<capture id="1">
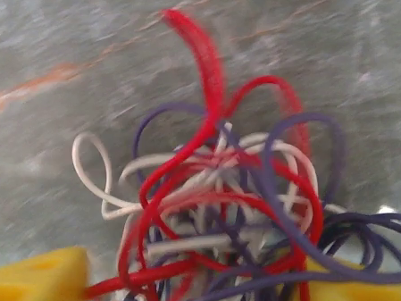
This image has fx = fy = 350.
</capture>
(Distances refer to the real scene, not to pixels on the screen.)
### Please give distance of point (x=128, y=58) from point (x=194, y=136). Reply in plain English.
Roughly 3.0 cm in a straight line.

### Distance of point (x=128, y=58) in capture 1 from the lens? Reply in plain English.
Maybe 10.0 cm.

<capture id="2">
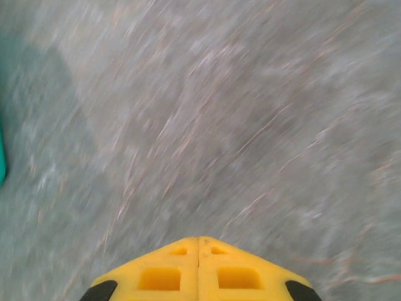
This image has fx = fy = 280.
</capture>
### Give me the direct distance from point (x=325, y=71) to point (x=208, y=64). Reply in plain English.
Around 9.0 cm, point to point.

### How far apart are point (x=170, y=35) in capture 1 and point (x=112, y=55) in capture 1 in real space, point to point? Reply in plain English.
My estimate is 1.9 cm.

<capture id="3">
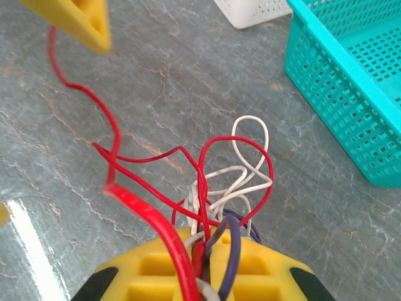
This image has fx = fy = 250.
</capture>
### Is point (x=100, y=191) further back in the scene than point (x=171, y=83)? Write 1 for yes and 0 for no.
0

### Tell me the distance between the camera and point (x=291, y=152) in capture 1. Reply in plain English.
9.1 cm or so.

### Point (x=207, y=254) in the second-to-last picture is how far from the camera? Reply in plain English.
It's 7.6 cm away.

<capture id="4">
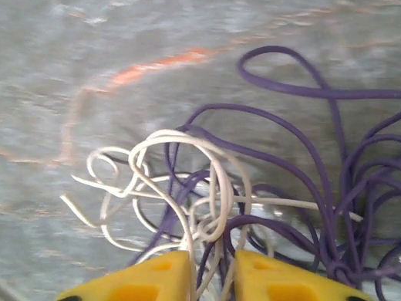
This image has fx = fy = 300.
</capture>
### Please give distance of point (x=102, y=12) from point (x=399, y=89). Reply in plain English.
roughly 12.4 cm

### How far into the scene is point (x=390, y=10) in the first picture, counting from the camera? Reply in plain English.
Point (x=390, y=10) in the first picture sits about 8.0 cm away.

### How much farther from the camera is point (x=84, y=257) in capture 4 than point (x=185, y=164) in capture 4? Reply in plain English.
Looks like 5.0 cm.

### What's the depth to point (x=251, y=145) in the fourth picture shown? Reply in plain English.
About 11.4 cm from the camera.

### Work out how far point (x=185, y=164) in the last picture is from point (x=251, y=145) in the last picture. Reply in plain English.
approx 3.2 cm

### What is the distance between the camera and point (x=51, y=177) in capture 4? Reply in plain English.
Roughly 18.3 cm.

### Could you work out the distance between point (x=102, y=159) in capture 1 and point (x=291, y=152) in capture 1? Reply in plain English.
Around 6.1 cm, point to point.

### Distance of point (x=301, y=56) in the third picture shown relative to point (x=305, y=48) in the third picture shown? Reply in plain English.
About 1.5 cm, straight-line.

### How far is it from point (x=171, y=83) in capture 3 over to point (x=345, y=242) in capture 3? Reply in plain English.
Looks like 26.3 cm.

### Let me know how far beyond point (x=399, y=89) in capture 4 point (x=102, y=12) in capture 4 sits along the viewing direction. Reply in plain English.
Estimated 5.2 cm.

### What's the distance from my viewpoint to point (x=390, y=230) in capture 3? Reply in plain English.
It's about 26.2 cm away.

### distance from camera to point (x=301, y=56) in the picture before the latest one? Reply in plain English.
27.1 cm, roughly.

